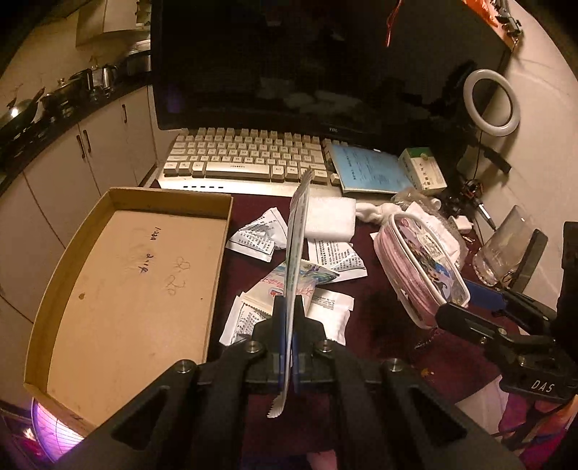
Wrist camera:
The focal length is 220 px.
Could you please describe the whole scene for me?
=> A dark red desk holds a large black screen and several crumpled white packets, along with other small items. Black robotic grippers reach in from the bottom and from the right, and the one on the right is by a clear-sided container or pouch. Kitchen-style cabinets with a dark countertop are visible in the background on the left.
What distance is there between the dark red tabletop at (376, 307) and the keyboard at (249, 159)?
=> The Euclidean distance from the dark red tabletop at (376, 307) to the keyboard at (249, 159) measures 29.9 centimetres.
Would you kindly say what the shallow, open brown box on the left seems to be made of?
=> It appears to be made of cardboard.
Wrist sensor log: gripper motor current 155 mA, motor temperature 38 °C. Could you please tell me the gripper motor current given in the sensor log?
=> The gripper motor current is 155 mA.
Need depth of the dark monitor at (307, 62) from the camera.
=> Seen from the camera, the dark monitor at (307, 62) lies at a depth of 29.1 centimetres.
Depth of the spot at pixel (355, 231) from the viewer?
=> Along the camera's viewing axis, the spot at pixel (355, 231) is 32.4 centimetres out.
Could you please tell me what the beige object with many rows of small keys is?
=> It is a computer keyboard.
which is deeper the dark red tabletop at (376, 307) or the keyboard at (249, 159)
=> Out of the dark red tabletop at (376, 307) and the keyboard at (249, 159), the one further from the camera is the keyboard.
